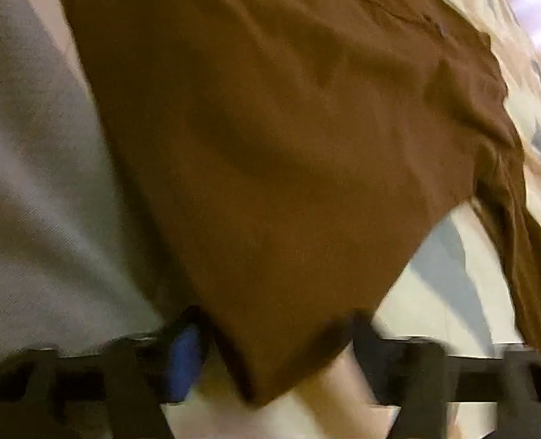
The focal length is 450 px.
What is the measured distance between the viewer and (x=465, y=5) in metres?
0.531

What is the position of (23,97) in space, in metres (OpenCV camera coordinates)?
(-0.065, -0.032, 0.103)

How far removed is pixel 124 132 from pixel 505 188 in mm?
300

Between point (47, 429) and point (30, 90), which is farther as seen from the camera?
point (30, 90)

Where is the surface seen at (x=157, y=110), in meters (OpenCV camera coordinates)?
(-0.035, -0.034, 0.134)

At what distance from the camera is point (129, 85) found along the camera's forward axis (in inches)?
5.20

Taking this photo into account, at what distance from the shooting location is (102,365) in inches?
3.28

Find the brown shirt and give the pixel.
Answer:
[274,100]

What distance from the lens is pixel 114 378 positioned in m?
0.078

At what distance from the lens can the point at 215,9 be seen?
149mm

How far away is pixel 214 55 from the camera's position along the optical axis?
0.146 metres

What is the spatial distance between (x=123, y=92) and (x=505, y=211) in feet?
0.971

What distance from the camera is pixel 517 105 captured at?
0.503 m

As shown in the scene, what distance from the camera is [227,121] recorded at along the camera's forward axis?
13.9cm

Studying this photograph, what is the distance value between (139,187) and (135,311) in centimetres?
3.6

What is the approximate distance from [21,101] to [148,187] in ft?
0.145

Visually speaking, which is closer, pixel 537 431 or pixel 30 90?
pixel 537 431
